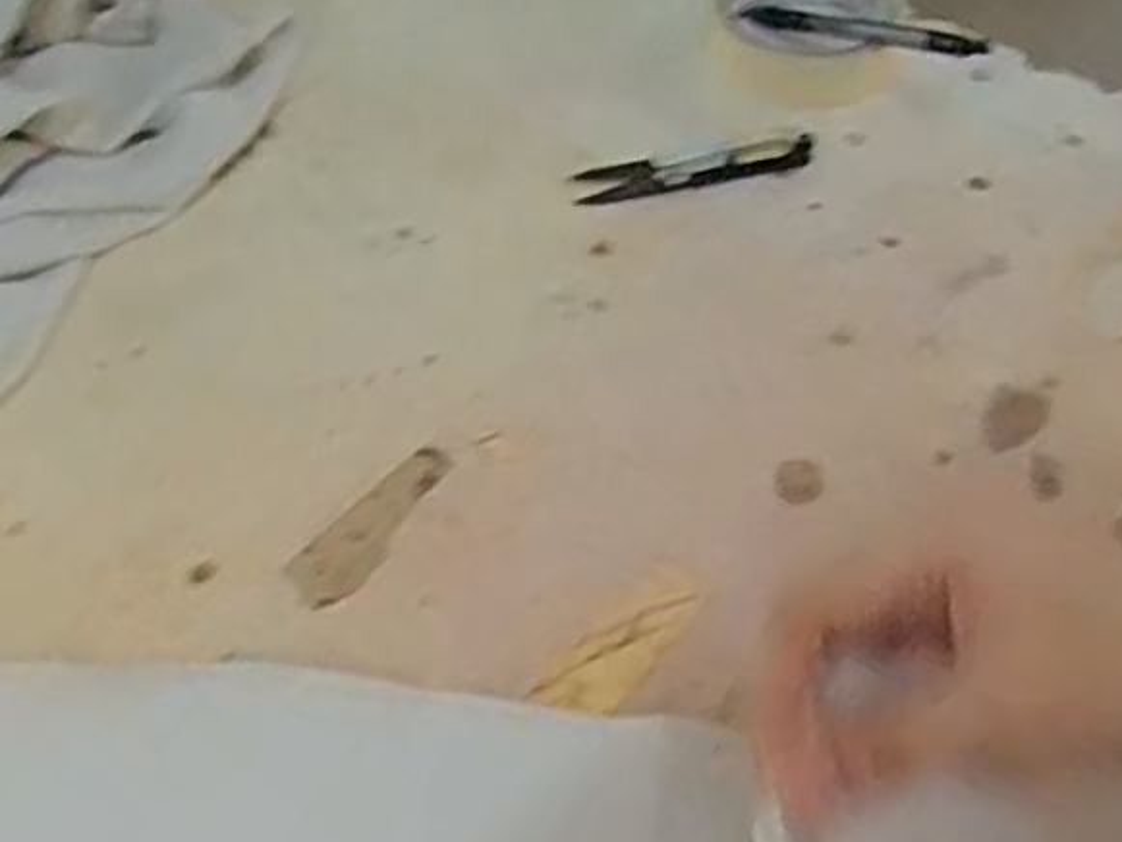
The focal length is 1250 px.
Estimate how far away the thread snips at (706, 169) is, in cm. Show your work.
Edges: (578, 193), (814, 149)
Real size ≈ 10.2 cm
Size in pixels = √((814 - 578)² + (193 - 149)²) = 240 px
Distance = focal length · real size / size in pixels = 1250 · 10.2 / 240 = 53.1 cm
